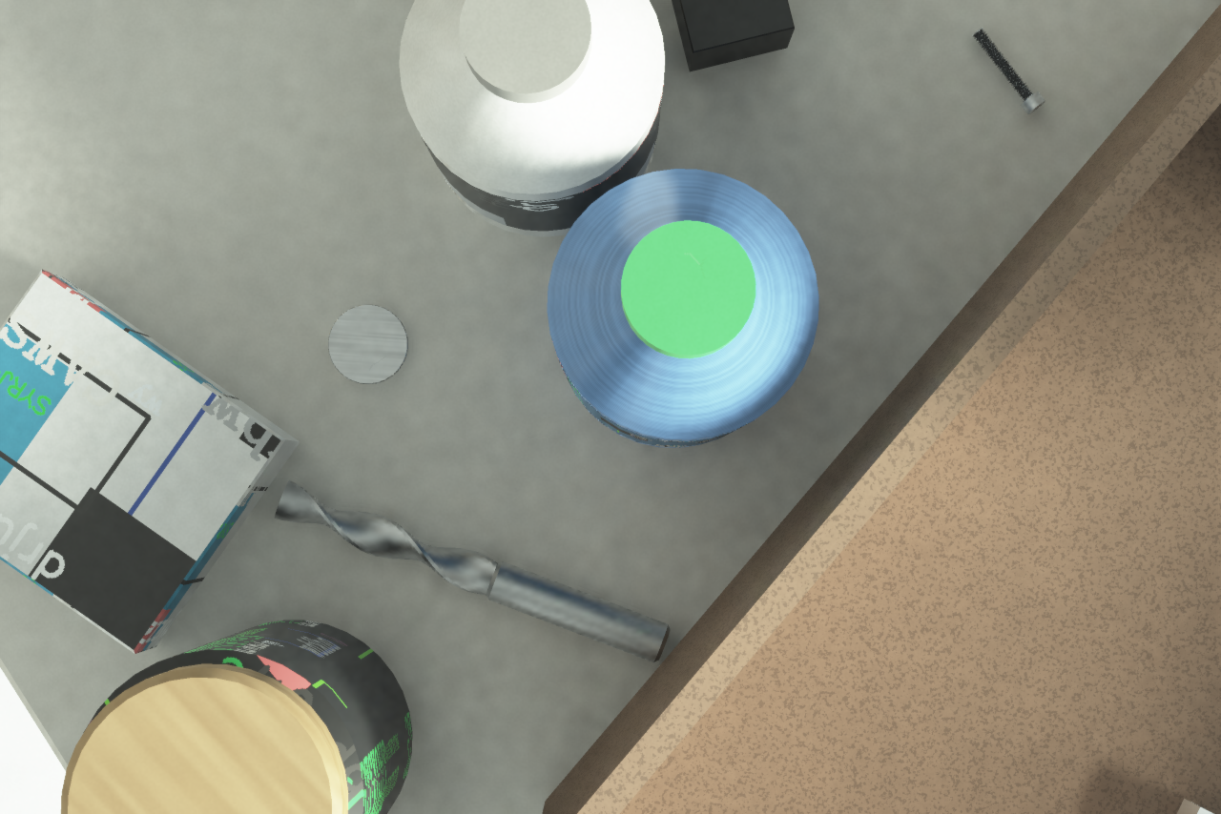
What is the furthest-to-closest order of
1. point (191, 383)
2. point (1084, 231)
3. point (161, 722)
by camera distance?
1. point (191, 383)
2. point (1084, 231)
3. point (161, 722)

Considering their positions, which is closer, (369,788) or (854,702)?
(369,788)

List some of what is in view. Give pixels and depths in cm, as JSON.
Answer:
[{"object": "bolt", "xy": [1009, 73], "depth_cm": 64.9}]

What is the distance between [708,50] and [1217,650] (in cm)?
22.0

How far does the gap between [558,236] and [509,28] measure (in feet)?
0.453

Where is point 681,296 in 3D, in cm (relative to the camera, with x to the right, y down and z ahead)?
(1.6, -2.4, 50.9)

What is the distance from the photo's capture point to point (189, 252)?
652 millimetres

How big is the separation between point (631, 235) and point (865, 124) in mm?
143

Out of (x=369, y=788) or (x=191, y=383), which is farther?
(x=191, y=383)

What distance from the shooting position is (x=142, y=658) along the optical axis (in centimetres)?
64.8

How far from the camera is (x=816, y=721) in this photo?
644mm

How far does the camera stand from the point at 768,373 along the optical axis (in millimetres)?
543

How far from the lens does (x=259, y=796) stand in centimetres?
49.7

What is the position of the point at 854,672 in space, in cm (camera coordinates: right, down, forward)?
(6.8, 7.5, 64.4)

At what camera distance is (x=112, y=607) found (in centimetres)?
61.9

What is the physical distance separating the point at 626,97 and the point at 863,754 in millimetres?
207

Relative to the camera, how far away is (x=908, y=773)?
643 mm

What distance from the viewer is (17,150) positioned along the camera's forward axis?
0.653 metres
